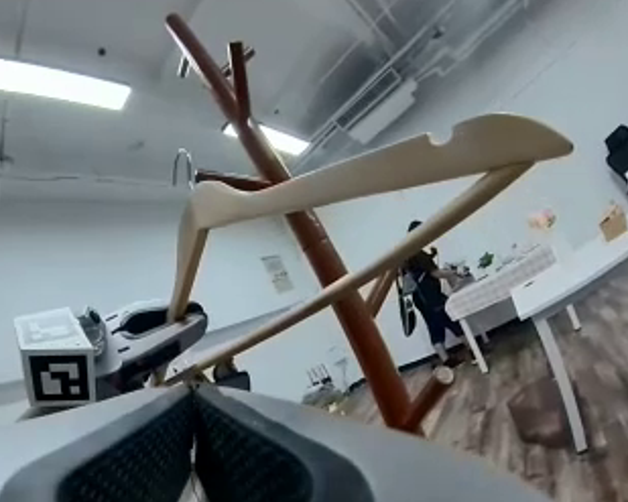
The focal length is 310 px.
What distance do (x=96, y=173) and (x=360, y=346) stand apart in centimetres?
277.3

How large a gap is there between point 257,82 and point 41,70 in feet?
6.729

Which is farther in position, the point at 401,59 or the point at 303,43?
the point at 401,59

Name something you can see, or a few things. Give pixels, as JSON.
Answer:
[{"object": "hanger", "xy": [403, 167]}]

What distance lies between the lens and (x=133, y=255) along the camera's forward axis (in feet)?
8.345

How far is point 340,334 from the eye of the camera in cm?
430.6

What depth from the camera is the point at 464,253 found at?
3567mm

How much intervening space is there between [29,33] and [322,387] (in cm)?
447.4

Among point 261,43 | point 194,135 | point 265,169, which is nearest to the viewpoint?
point 265,169

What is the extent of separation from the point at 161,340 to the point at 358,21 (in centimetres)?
345.0

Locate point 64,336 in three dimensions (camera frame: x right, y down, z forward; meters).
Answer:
(-0.212, 0.082, 0.206)

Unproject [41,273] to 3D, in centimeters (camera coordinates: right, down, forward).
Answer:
(-209.4, 22.1, 177.5)

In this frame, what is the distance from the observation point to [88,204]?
2.349m

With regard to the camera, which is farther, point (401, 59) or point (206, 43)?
point (401, 59)

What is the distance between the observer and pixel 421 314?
3485 millimetres

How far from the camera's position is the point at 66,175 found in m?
1.910

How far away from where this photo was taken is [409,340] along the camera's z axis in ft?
12.820

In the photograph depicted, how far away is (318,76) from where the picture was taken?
3.121m
